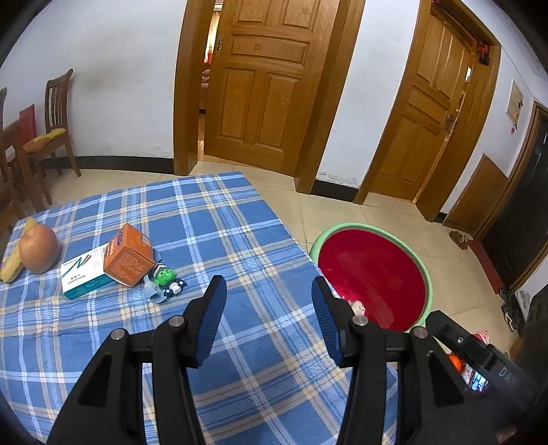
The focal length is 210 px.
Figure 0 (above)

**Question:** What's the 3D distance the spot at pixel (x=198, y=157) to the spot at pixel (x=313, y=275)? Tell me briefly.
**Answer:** roughly 159.4 cm

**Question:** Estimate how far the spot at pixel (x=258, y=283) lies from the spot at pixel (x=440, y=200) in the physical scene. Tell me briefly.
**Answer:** Best guess: 199.2 cm.

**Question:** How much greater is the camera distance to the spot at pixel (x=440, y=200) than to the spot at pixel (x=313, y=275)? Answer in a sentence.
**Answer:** It's 118.0 cm farther away.

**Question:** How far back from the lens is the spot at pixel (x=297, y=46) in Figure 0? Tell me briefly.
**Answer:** Depth: 97.8 cm.

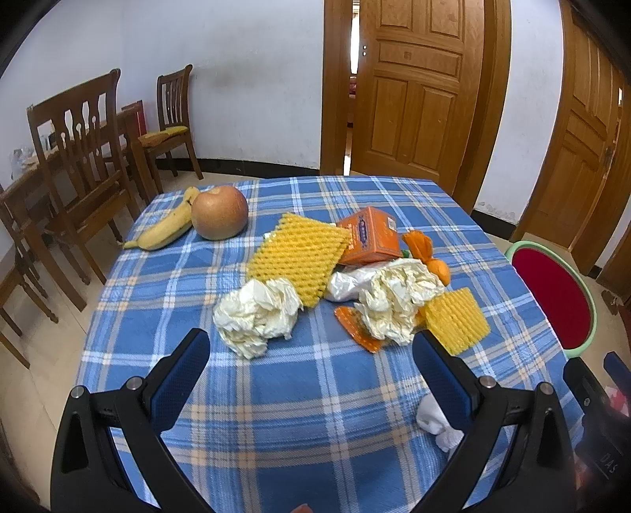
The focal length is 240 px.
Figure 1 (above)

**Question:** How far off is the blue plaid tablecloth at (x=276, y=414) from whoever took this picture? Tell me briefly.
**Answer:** About 15.3 cm from the camera.

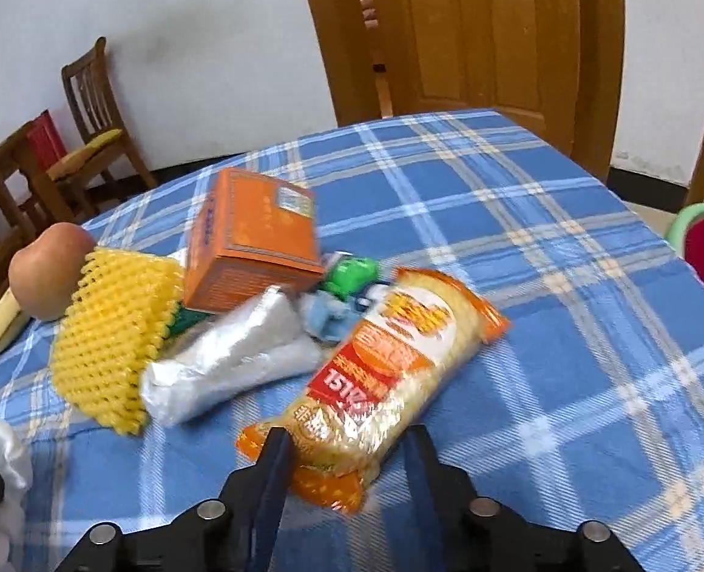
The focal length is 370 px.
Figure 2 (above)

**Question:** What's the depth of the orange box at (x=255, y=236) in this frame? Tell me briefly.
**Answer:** Estimated at 13.1 cm.

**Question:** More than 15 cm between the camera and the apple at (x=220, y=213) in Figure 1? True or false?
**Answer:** true

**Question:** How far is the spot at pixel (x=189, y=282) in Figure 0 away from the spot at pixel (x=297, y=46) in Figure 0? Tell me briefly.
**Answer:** About 146.0 cm.

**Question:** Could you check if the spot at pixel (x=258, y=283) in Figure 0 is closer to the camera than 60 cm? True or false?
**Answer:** true

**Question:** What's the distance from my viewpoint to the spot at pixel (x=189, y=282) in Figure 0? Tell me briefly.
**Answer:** Looks like 23.0 cm.

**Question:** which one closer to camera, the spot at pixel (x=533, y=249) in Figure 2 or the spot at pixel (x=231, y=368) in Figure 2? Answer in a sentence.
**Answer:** The spot at pixel (x=231, y=368) in Figure 2 is closer.

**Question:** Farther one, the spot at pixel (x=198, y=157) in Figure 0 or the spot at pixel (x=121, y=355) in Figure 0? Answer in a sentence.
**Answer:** The spot at pixel (x=198, y=157) in Figure 0, it's more distant.

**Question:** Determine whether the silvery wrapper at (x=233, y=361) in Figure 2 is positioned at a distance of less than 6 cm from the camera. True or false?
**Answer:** false

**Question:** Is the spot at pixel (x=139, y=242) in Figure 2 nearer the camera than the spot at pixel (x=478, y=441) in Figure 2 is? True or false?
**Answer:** false

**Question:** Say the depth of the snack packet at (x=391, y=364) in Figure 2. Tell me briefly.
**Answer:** 11.9 cm, roughly.

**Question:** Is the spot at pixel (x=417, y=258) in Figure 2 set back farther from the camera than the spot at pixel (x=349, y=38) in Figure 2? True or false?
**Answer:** false

